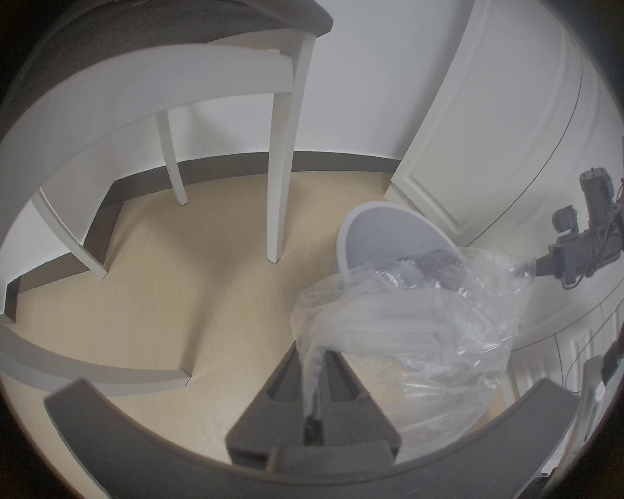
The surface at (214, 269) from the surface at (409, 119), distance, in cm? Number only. 103.8
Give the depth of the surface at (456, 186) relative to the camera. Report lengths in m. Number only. 0.408
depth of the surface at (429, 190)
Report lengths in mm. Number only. 494
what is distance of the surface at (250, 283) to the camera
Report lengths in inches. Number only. 14.4
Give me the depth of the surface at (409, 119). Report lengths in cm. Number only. 63.3
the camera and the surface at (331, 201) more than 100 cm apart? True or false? false
